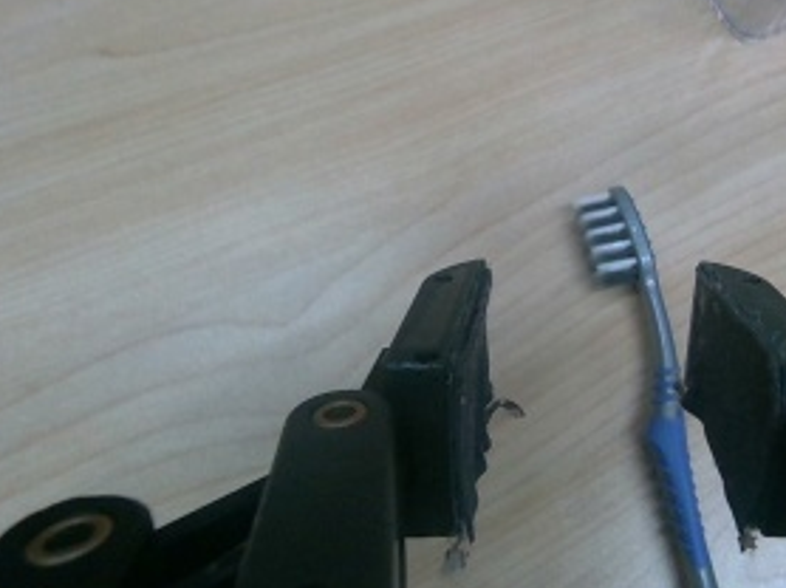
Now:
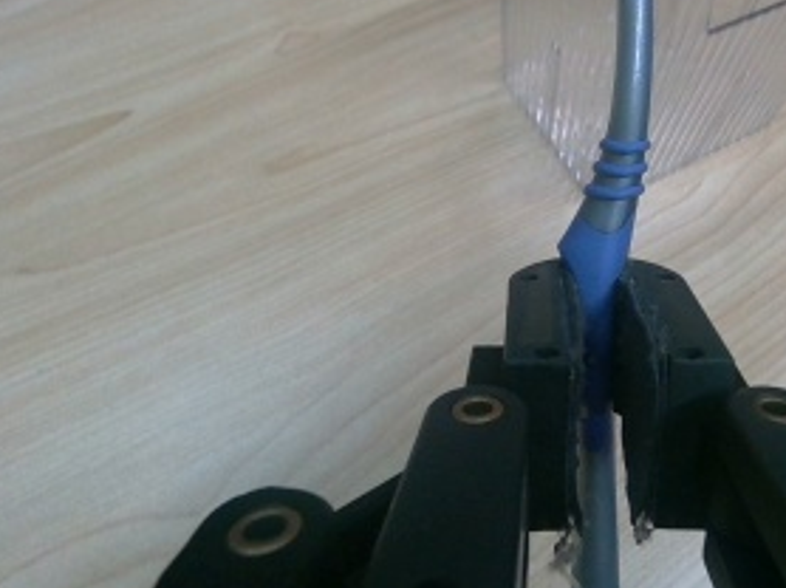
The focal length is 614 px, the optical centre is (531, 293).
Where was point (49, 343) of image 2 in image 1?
[131, 131]
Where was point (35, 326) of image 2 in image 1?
[117, 112]
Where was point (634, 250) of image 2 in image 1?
[782, 96]
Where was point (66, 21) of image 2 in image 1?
out of view
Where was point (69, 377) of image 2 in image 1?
[152, 169]
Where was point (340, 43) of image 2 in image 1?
out of view
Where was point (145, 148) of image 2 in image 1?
out of view
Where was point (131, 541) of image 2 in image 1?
[215, 345]
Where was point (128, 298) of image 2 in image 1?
[216, 92]
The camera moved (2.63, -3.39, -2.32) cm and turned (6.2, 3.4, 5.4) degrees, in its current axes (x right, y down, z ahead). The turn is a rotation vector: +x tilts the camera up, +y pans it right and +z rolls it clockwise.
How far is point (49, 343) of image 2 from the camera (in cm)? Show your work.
In image 1: (131, 131)
Lens distortion: small
With the camera's turn undone = (131, 131) rotated by (-6.2, -3.4, -5.4) degrees = (75, 236)
Disparity in y = 236 − 343 = -107 px
Pixels from centre = 236 − 293 = -57 px
Depth = (focal length × move down − pixels from centre × move ahead) ÷ disparity = (614 × (-3.39) − (-57) × (-2.32)) ÷ (-107) = (-2081.46 − 132.24) ÷ (-107) = -2213.7 ÷ (-107) = 20.7 cm
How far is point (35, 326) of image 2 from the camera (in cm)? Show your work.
In image 1: (117, 112)
Lens distortion: small
With the camera's turn undone = (117, 112) rotated by (-6.2, -3.4, -5.4) degrees = (59, 218)
Disparity in y = 218 − 326 = -108 px
Pixels from centre = 218 − 293 = -75 px
Depth = (focal length × move down − pixels from centre × move ahead) ÷ disparity = (614 × (-3.39) − (-75) × (-2.32)) ÷ (-108) = (-2081.46 − 174) ÷ (-108) = -2255.46 ÷ (-108) = 20.9 cm
